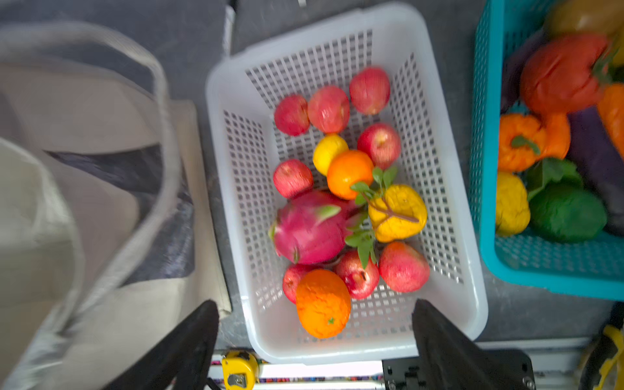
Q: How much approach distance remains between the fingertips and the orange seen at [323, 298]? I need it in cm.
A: 10.0 cm
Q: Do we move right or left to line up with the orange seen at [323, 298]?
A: Right
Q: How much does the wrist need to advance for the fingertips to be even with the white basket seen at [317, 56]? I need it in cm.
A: 25.3 cm
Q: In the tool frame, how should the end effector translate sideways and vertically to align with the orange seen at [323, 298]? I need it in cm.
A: Right 1.1 cm and down 12.0 cm
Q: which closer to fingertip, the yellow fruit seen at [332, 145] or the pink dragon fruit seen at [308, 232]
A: The pink dragon fruit
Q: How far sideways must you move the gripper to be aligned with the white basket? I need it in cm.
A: Right 0.6 cm
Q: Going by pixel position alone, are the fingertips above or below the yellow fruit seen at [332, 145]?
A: Below
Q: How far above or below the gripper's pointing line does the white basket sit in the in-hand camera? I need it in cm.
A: Up 10.2 cm
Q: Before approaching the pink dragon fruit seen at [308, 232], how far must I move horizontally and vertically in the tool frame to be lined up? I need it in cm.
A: Left 0.5 cm and down 7.3 cm
